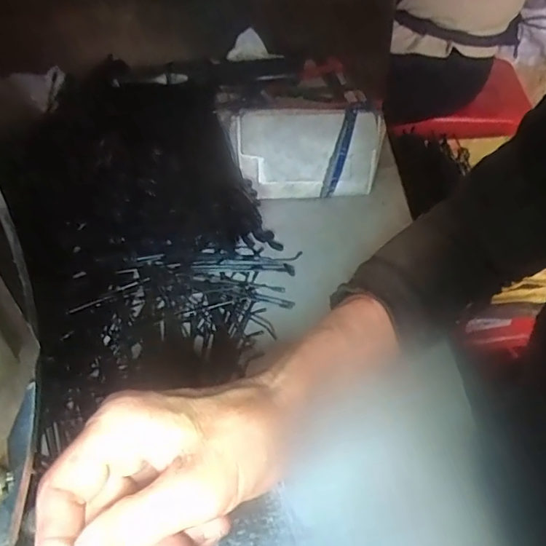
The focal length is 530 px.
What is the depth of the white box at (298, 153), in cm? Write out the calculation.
Opposite edges: (229, 137), (385, 136)
Real size: about 13.4 cm
Apparent size = sqrt((385 - 229)^2 + (137 - 136)^2) = 156 px
Depth = focal length * real size / apparent size = 530 * 13.4 / 156 = 45.5 cm
